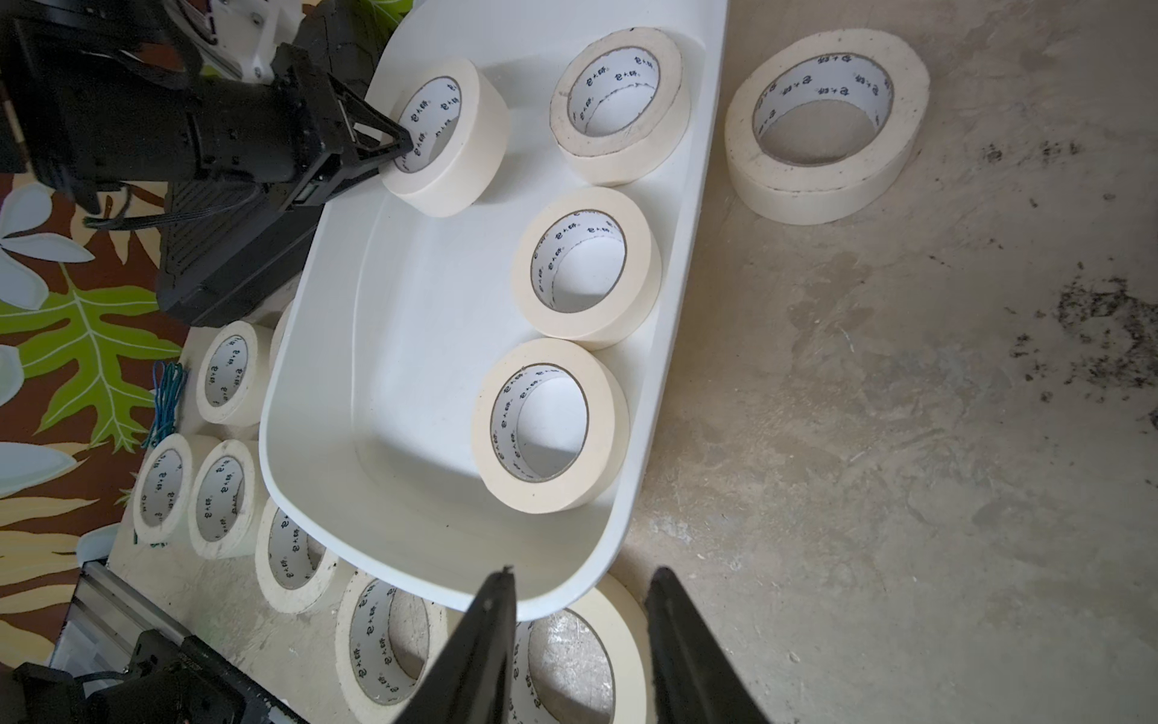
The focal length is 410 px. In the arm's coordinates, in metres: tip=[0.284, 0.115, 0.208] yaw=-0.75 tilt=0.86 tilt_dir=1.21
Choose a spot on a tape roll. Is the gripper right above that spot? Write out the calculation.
Tape roll: pixel (858, 66)
Where the gripper would land: (699, 536)
Offset right in the image ≈ 0.130 m
Offset up in the image ≈ 0.280 m
Image right, in the arm's axes = (cos(yaw), sin(yaw)) = (cos(-0.75), sin(-0.75)) = (0.732, -0.682)
Image up, in the arm's axes = (-sin(yaw), cos(yaw)) = (0.682, 0.732)
Move = offset right · image right + offset up · image up = 0.130 · (0.732, -0.682) + 0.280 · (0.682, 0.732) = (0.286, 0.116) m
Goal = tip + move = (0.284, 0.115) + (0.286, 0.116) = (0.570, 0.231) m
Length of the move = √(0.286² + 0.116²) = 0.309 m
Lined up (within 0.02 m)? 0.309 ≥ 0.02, so no
